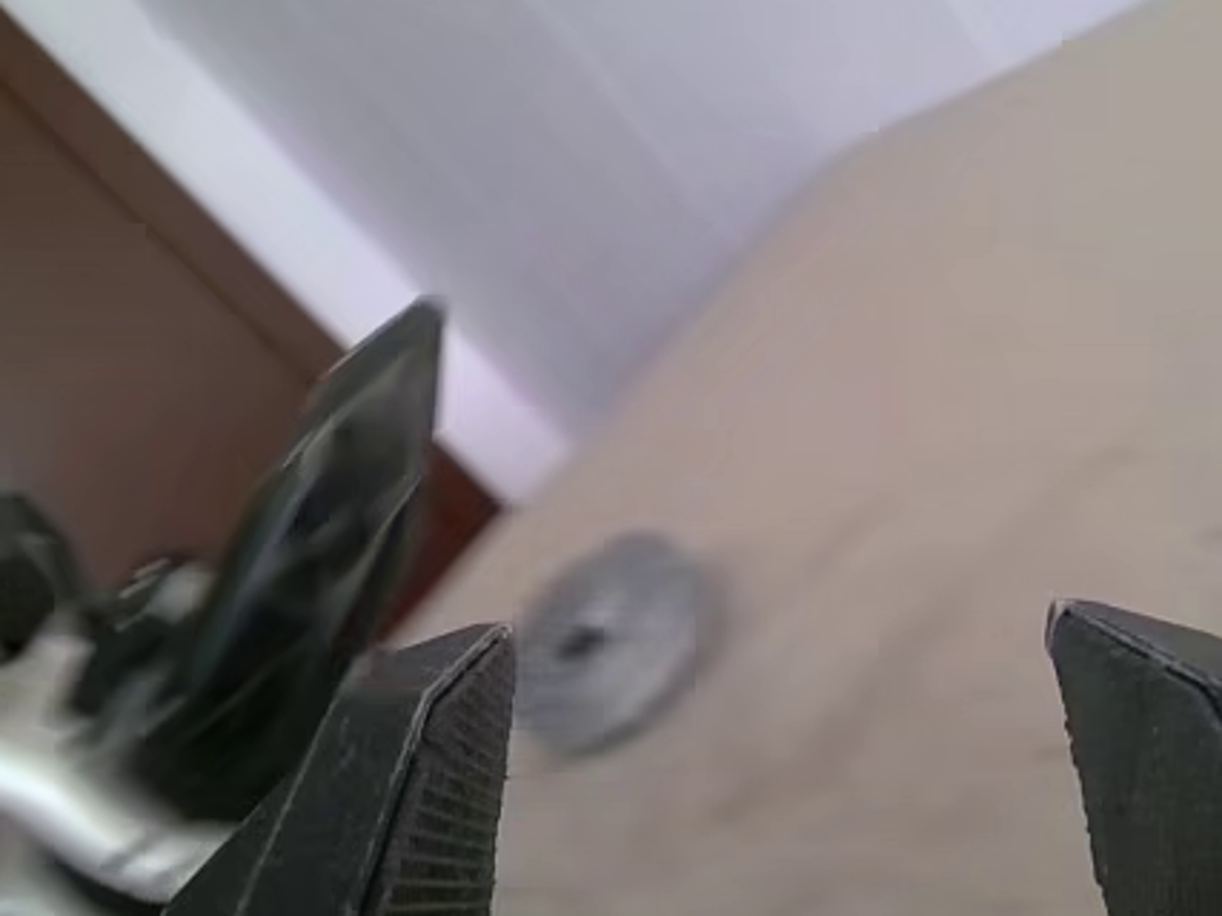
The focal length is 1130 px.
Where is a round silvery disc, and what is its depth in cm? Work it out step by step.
Location: (622, 628)
Endpoints: (527, 727), (693, 561)
Apparent size = √((693 − 527)² + (727 − 561)²) = 235 px
Physical size ≈ 9.2 cm
Distance = focal length × physical size / apparent size = 1130 × 9.2 / 235 = 44.2 cm
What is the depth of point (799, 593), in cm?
37.2
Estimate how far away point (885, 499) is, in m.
0.378
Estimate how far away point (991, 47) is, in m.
0.688
